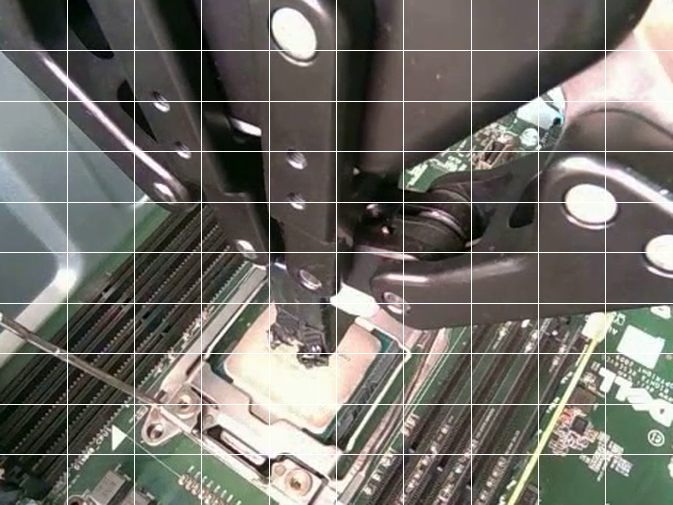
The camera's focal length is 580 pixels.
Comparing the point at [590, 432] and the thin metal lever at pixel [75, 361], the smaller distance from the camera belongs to the thin metal lever at pixel [75, 361].
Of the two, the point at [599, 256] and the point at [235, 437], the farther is the point at [235, 437].
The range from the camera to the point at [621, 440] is 18 centimetres.
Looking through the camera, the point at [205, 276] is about 22 centimetres away.
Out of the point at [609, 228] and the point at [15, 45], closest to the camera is the point at [609, 228].
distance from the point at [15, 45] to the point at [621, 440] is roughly 19 centimetres
